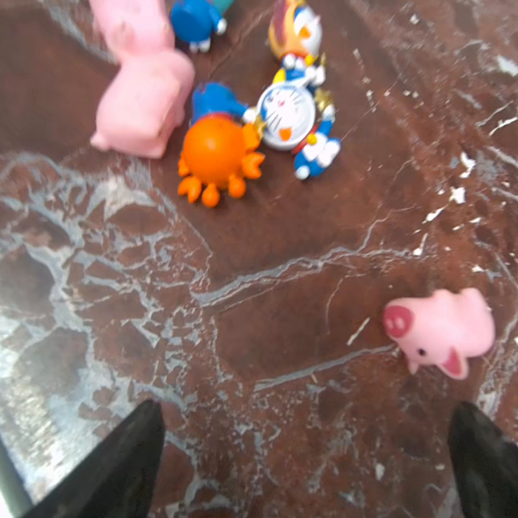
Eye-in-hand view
Query: For a two-finger grasp, how wide is the lone pig at pixel (x=440, y=332)? Tell me briefly.
Result: Somewhere near 1.6 in.
Query: The lone pig at pixel (x=440, y=332) — depth? Tell me briefly.
Result: Estimated at 5.3 in.
